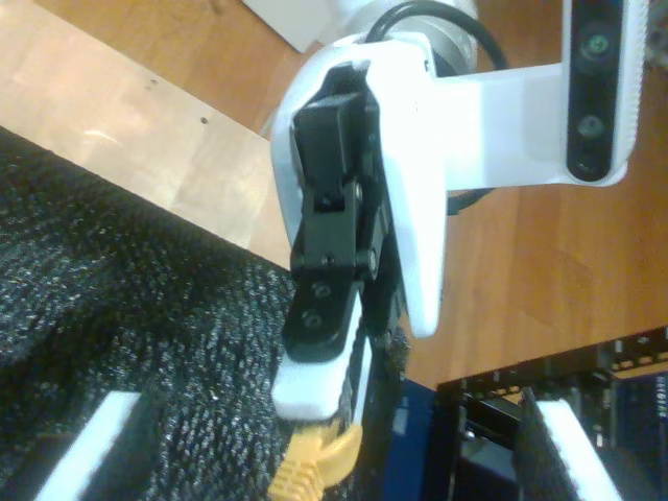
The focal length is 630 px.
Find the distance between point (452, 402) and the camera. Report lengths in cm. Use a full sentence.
The camera is separated from point (452, 402) by 67.4 cm.
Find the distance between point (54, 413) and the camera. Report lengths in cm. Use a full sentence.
The camera is separated from point (54, 413) by 43.5 cm.
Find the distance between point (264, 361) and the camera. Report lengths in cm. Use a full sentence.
The camera is separated from point (264, 361) by 53.0 cm.
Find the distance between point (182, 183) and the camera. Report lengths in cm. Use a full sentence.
The camera is separated from point (182, 183) by 64.4 cm.
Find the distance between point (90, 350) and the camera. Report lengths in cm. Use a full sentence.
The camera is separated from point (90, 350) by 45.8 cm.
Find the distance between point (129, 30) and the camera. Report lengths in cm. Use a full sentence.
The camera is separated from point (129, 30) by 151.2 cm.
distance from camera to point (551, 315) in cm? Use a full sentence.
The camera is separated from point (551, 315) by 204.2 cm.
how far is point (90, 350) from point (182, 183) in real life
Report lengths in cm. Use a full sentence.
The straight-line distance between point (182, 183) and point (90, 350) is 23.3 cm.
